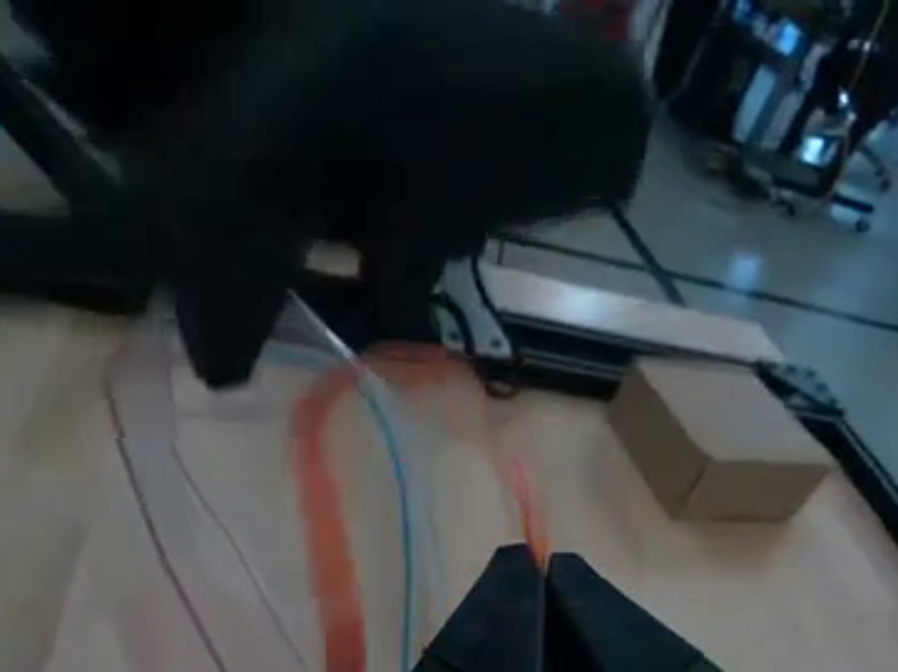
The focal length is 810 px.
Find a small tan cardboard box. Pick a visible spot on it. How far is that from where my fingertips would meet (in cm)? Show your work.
Where the fingertips would meet: pixel (532, 588), depth ≈ 10.9 cm
Small tan cardboard box: pixel (725, 451), depth ≈ 49.5 cm
Ahead = object depth - fingertip depth = 49.5 - 10.9 = 38.6 cm
Right of the fingertips ≈ 15.6 cm
Down from the fingertips ≈ -1.8 cm
Distance = √(ahead² + right² + down²) = √(38.6² + 15.6² + (-1.8)²) = 41.7 cm
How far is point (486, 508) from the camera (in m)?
0.465
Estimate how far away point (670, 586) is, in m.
0.460
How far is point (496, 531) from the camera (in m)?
0.454
